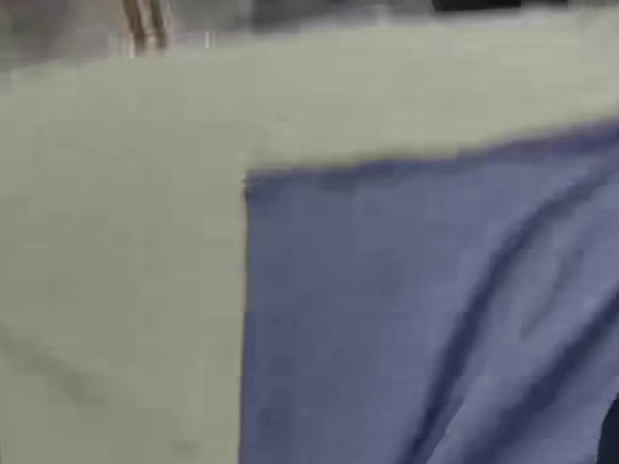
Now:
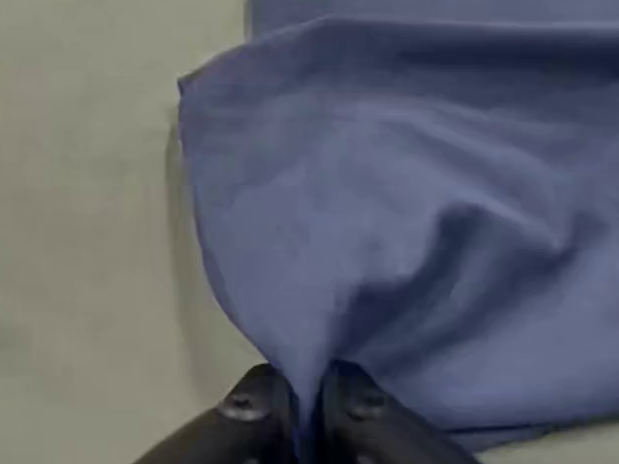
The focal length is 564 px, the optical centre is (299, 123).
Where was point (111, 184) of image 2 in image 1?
[182, 350]
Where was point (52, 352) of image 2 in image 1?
[155, 418]
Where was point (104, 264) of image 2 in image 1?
[180, 382]
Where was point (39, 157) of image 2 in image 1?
[142, 337]
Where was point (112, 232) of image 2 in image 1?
[184, 370]
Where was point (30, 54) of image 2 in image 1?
[128, 285]
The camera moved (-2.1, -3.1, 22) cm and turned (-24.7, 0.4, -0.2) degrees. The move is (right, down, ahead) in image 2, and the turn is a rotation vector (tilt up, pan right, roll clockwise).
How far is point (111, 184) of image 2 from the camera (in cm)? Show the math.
In image 1: (182, 350)
Lens distortion: too large to triangulate
Estimated depth ≈ 18.6 cm
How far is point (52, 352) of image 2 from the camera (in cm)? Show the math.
In image 1: (155, 418)
Lens distortion: too large to triangulate
Estimated depth ≈ 14.7 cm
